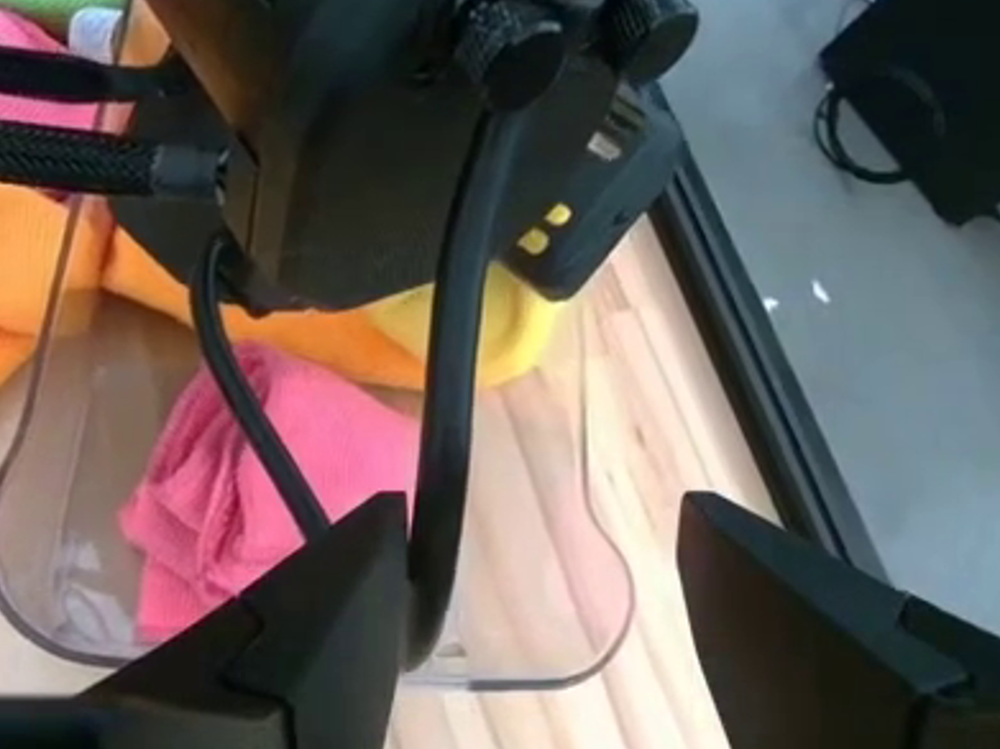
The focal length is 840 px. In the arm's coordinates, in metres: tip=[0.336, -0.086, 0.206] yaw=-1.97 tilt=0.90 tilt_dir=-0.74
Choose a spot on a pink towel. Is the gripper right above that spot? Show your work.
Pink towel: at (210, 527)
Where the gripper would land: (262, 695)
Offset right in the picture ≈ -0.030 m
Offset up in the picture ≈ 0.043 m
Picture right, in the arm's axes = (cos(yaw), sin(yaw)) = (cos(-1.97), sin(-1.97)) = (-0.389, -0.921)
Picture up, in the arm's axes = (-sin(yaw), cos(yaw)) = (0.921, -0.389)
Move = offset right · picture right + offset up · picture up = -0.030 · (-0.389, -0.921) + 0.043 · (0.921, -0.389) = (0.051, 0.011) m
Target = tip + move = (0.336, -0.086) + (0.051, 0.011) = (0.387, -0.075) m
Distance to move = √(0.051² + 0.011²) = 0.052 m
Lined up (within 0.02 m)? 0.052 ≥ 0.02, so no
